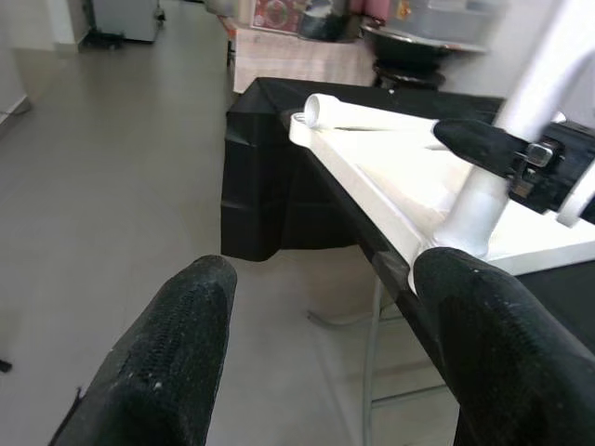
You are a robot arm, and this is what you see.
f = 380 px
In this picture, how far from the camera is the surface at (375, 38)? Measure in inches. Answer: About 44.1 inches
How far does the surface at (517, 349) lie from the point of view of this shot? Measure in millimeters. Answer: About 63 millimeters
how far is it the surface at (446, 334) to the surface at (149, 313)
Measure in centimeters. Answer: About 6.2 centimeters
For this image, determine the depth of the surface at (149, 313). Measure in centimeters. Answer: About 7.1 centimeters
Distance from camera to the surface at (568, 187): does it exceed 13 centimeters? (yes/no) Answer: Yes
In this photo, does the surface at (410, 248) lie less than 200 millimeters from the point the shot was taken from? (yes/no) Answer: No
